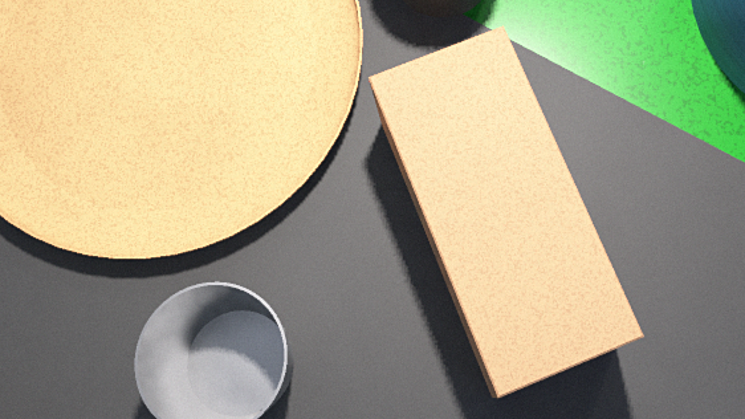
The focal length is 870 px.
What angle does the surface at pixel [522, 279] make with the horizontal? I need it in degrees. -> 0 deg.
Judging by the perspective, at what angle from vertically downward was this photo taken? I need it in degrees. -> 13 deg.
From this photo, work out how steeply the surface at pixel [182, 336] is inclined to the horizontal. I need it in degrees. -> 82 deg.
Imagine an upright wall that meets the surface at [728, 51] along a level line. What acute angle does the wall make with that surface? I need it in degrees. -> 6 deg.
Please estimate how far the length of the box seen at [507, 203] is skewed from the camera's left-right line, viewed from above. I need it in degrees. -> 69 deg.
